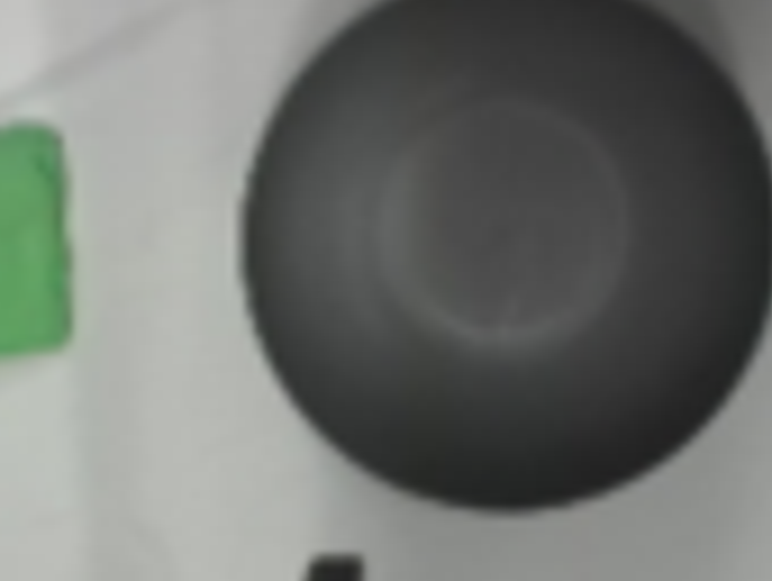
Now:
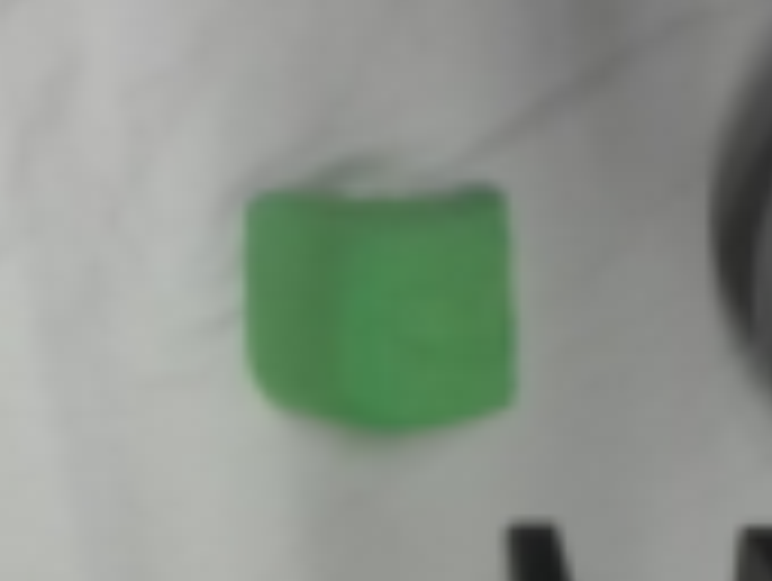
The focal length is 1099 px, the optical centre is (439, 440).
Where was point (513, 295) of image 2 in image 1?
[69, 235]
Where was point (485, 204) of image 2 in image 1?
[29, 140]
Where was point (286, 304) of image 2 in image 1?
out of view
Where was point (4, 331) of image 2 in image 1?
out of view
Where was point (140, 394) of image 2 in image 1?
out of view
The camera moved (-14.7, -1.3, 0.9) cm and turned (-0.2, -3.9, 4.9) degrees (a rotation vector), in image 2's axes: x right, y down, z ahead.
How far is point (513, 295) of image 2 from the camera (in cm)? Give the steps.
Match in image 1: (69, 235)
Lens distortion: small
Without the rotation = (69, 235) rotated by (0.2, 3.9, -4.9) degrees = (134, 264)
Parallax in x = 134 - 513 = -379 px
Pixels from centre = 134 - 439 = -305 px
Depth = (focal length * move right - pixels from centre * move ahead) / parallax = (1099 * (-14.7) - (-305) * 0.9) / (-379) = (-16155.3 - (-274.5)) / (-379) = -15880.8 / (-379) = 41.9 cm
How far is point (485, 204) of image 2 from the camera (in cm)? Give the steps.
Match in image 1: (29, 140)
Lens distortion: small
Without the rotation = (29, 140) rotated by (0.2, 3.9, -4.9) degrees = (88, 175)
Parallax in x = 88 - 485 = -397 px
Pixels from centre = 88 - 439 = -351 px
Depth = (focal length * move right - pixels from centre * move ahead) / parallax = (1099 * (-14.7) - (-351) * 0.9) / (-397) = (-16155.3 - (-315.9)) / (-397) = -15839.4 / (-397) = 39.9 cm
